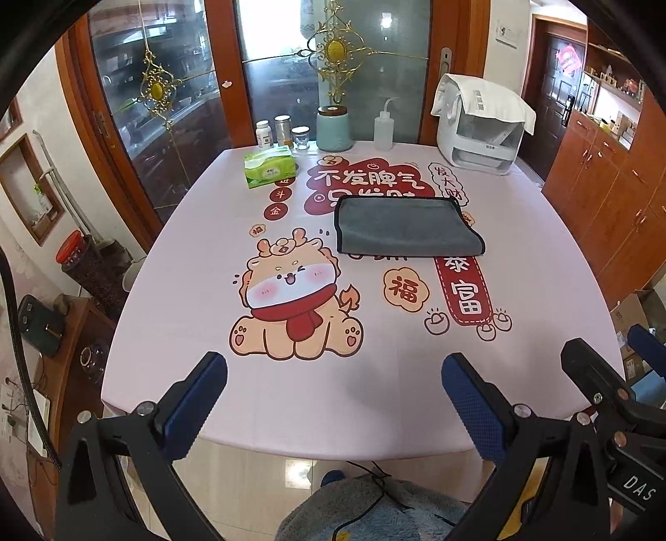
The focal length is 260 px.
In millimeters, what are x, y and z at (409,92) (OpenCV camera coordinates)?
(265, -639, 660)

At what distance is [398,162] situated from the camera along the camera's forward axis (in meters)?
0.69

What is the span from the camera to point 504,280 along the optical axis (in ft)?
1.41

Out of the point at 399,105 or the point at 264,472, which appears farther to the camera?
the point at 264,472

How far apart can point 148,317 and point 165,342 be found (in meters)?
0.08

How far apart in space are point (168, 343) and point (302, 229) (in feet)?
1.14

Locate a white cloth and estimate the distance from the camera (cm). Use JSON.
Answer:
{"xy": [483, 100], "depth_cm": 47.5}

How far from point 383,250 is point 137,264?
152.5 cm

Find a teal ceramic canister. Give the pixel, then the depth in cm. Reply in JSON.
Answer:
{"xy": [334, 128], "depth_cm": 66.6}

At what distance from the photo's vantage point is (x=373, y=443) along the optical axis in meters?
0.29

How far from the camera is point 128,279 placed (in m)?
1.18

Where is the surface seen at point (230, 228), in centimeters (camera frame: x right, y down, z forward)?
(-22.6, -12.0, 53.7)

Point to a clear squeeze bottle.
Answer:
(384,127)

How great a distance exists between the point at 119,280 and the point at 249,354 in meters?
1.40

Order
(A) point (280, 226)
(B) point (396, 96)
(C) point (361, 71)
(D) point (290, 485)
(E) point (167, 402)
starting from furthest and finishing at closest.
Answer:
(D) point (290, 485), (B) point (396, 96), (C) point (361, 71), (A) point (280, 226), (E) point (167, 402)

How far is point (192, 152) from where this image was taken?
879 millimetres

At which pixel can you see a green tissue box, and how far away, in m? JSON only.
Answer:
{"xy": [269, 169], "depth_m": 0.601}

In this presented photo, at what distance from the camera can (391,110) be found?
0.73m

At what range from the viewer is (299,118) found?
0.76 m

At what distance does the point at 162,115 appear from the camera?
694 mm

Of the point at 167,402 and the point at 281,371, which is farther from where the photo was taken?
the point at 281,371
